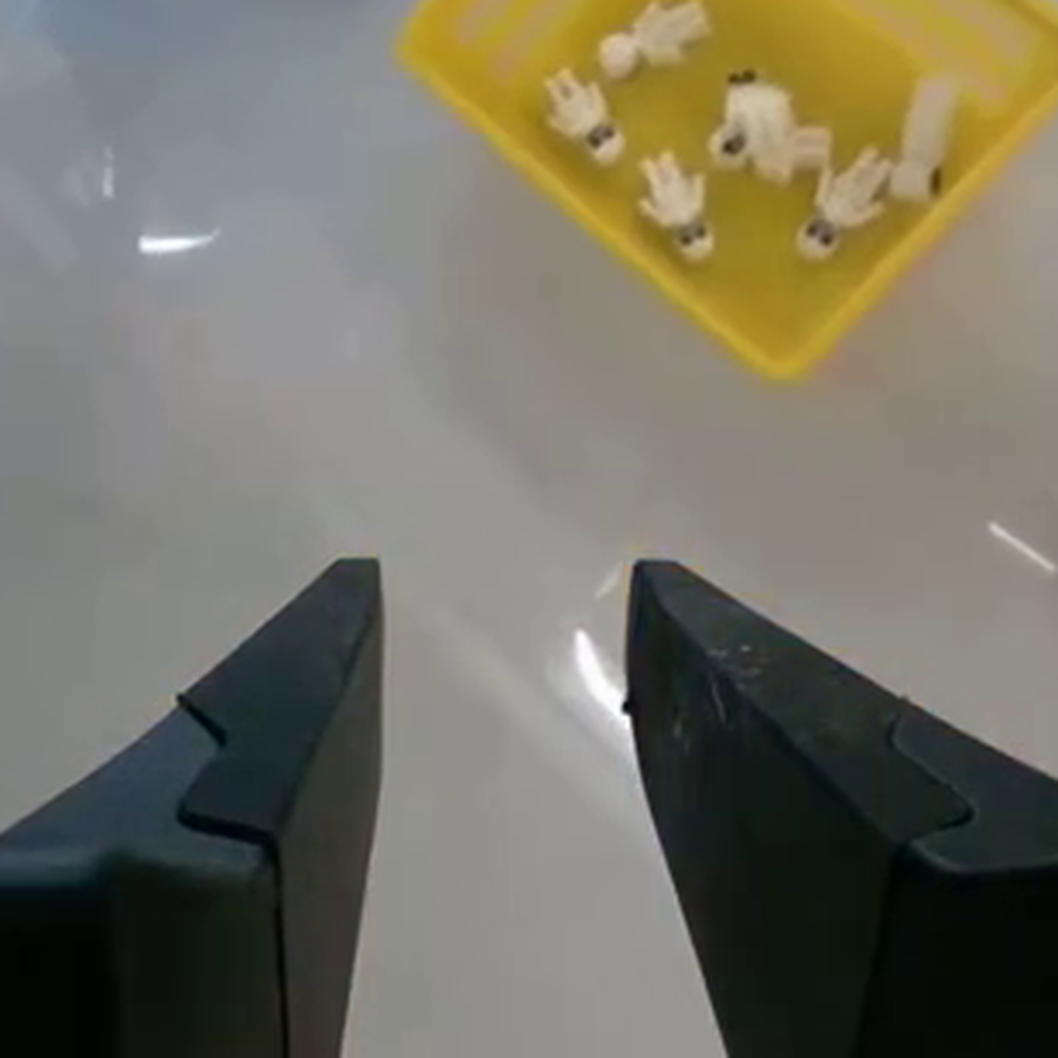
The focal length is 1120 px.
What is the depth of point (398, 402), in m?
0.375
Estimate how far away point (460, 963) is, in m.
0.352
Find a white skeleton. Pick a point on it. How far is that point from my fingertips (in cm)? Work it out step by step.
Where the fingertips would meet: pixel (534, 625), depth ≈ 10.9 cm
White skeleton: pixel (580, 118), depth ≈ 34.7 cm
Ahead = object depth − fingertip depth = 34.7 − 10.9 = 23.8 cm
Right of the fingertips ≈ 3.7 cm
Down from the fingertips ≈ -11.7 cm
Total distance = √(ahead² + right² + down²) = √(23.8² + 3.7² + (-11.7)²) = 26.8 cm
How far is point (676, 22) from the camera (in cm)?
34.0
